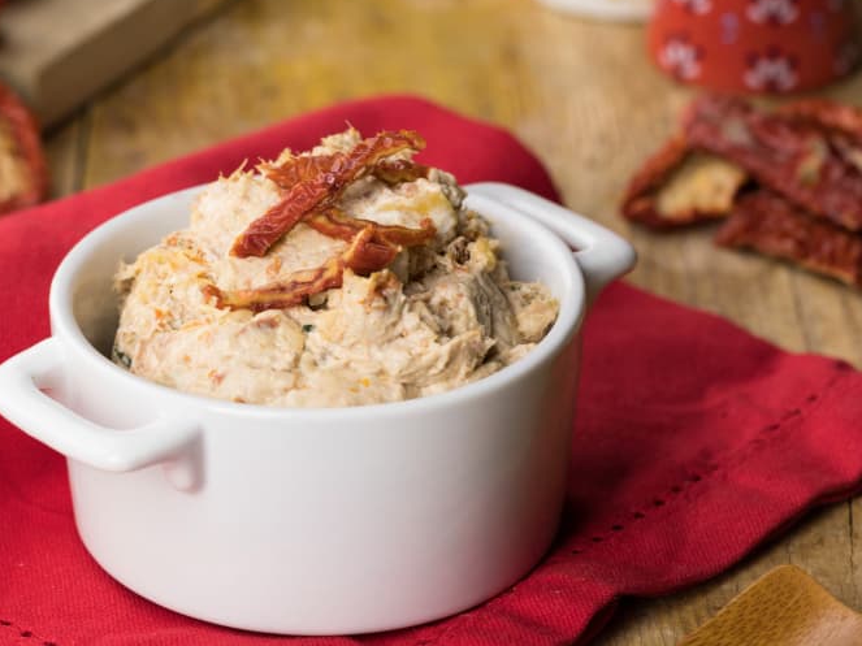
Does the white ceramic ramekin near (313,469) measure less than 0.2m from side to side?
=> yes
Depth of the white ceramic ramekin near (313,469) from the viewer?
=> approximately 0.376m
